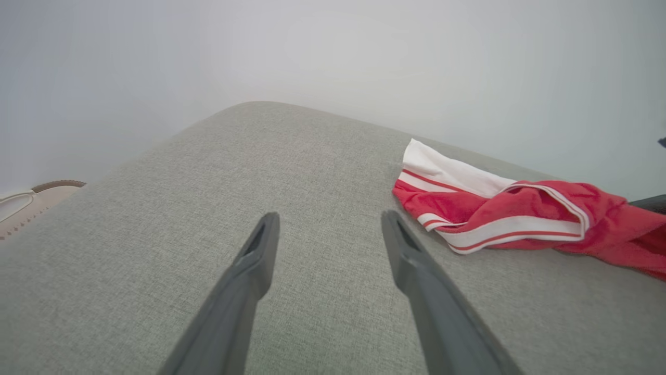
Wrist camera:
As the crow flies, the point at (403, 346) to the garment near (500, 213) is 142 mm.
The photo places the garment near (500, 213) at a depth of 228 mm.
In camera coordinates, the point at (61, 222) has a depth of 238 mm.
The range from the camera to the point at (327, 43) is 550 mm.
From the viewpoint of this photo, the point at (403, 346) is 180 mm away.
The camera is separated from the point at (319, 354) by 173 mm.
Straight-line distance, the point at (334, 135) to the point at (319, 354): 299 mm.
